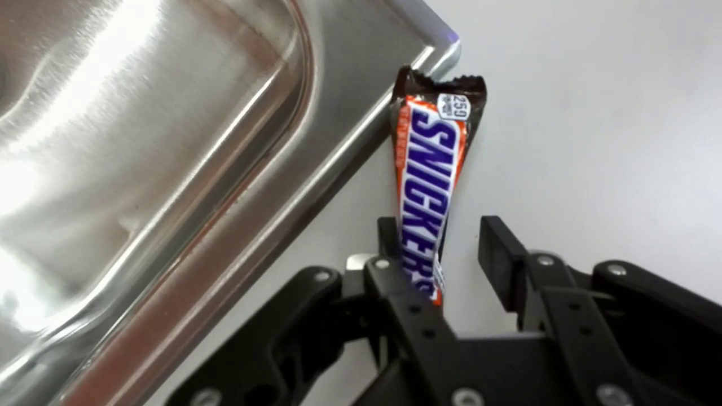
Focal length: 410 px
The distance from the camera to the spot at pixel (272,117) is 26.4 cm.
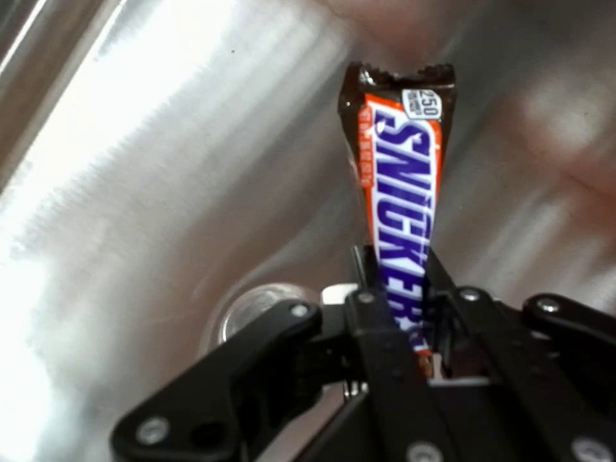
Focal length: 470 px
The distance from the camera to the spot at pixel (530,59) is 21.6 cm.
